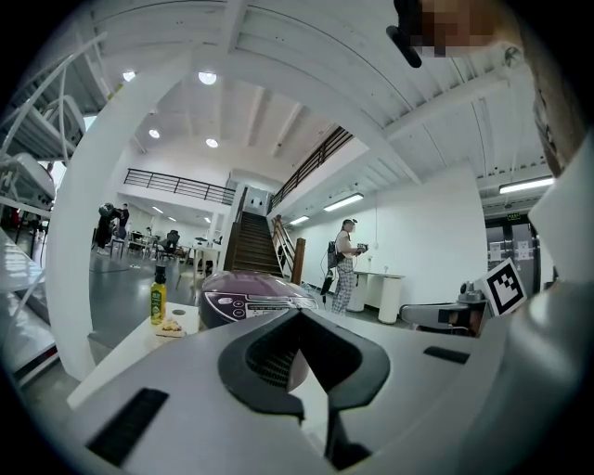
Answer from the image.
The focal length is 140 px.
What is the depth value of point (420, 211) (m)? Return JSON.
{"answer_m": 1.99}
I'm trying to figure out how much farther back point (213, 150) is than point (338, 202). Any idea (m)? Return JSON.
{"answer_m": 2.68}
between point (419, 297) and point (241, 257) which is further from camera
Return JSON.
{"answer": "point (241, 257)"}
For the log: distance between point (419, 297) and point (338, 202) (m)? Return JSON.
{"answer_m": 2.45}
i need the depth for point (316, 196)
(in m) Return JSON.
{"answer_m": 3.35}
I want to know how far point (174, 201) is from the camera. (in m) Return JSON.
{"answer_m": 4.94}
